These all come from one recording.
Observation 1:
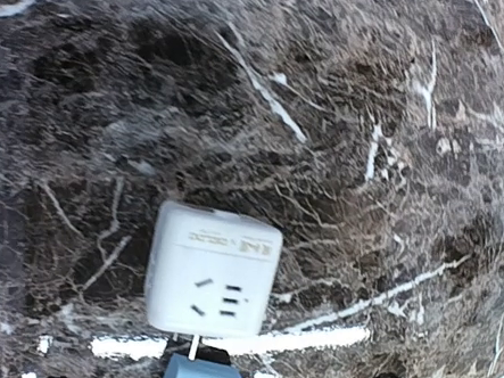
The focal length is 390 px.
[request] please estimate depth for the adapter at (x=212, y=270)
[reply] about 0.172 metres
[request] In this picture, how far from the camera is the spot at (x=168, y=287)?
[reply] about 0.168 metres
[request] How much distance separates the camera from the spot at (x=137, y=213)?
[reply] about 0.217 metres
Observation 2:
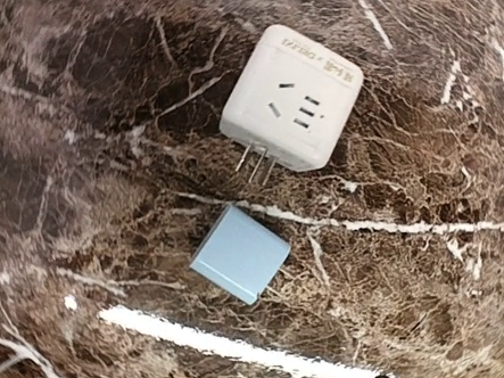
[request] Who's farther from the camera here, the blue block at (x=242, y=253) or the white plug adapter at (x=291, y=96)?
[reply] the blue block
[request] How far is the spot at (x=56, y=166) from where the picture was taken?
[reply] about 0.222 metres
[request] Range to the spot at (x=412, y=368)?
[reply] about 0.253 metres
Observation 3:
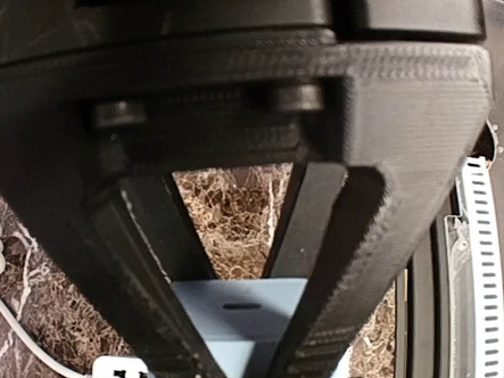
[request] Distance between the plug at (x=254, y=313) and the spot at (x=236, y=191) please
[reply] about 0.273 metres
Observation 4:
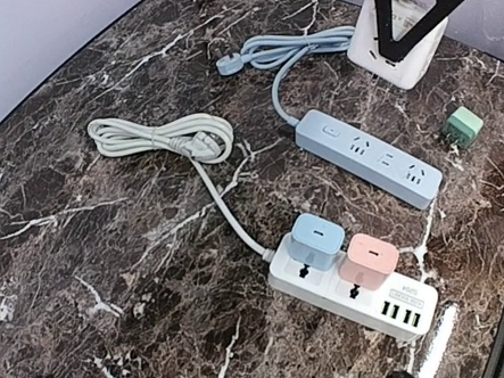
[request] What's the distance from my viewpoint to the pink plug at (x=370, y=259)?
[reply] about 0.303 metres
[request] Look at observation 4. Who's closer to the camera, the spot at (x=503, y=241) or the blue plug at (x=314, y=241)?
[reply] the blue plug at (x=314, y=241)
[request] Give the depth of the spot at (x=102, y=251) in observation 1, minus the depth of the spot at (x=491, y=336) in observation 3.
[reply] -0.103 metres
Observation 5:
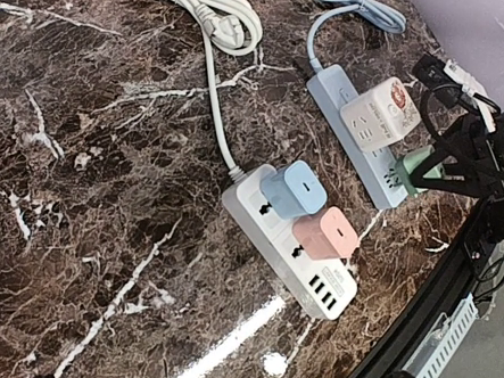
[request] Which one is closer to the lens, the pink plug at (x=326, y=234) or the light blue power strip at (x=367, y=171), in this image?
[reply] the pink plug
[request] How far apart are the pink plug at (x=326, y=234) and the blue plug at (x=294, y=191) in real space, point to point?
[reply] about 0.045 metres
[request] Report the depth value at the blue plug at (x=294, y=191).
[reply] about 0.307 metres
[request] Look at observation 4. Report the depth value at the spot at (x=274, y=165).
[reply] about 0.445 metres
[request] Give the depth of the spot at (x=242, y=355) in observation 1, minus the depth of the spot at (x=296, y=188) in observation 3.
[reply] 0.147 metres
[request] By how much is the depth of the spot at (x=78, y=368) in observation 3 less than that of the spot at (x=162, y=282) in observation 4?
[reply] 0.093 metres
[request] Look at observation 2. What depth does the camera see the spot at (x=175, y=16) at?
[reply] about 0.232 metres
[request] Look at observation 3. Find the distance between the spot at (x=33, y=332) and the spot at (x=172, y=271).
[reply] about 0.274 metres
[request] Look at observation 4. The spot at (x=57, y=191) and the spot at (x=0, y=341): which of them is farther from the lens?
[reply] the spot at (x=57, y=191)
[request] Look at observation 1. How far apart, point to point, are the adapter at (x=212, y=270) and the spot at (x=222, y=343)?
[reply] about 0.090 metres
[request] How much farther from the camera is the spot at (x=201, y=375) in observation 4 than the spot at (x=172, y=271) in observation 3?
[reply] 0.228 metres
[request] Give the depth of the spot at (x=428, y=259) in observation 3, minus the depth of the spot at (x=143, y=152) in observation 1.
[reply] 0.126 metres
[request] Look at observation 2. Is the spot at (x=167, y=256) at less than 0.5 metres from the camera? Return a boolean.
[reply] true
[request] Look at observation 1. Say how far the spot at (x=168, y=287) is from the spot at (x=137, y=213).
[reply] about 0.064 metres
